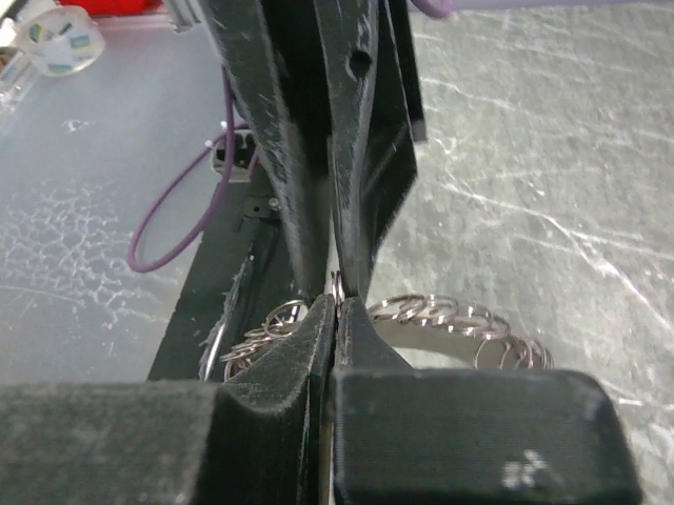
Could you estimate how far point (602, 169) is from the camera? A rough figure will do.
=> About 43 cm.
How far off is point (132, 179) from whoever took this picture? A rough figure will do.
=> 55 cm from the camera.
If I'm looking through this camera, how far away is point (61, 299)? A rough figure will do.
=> That's 47 cm.
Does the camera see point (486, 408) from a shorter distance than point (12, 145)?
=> yes
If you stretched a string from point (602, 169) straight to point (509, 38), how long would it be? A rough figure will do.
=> It comes to 23 cm.
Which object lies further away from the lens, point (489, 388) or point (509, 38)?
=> Point (509, 38) sits farther back.
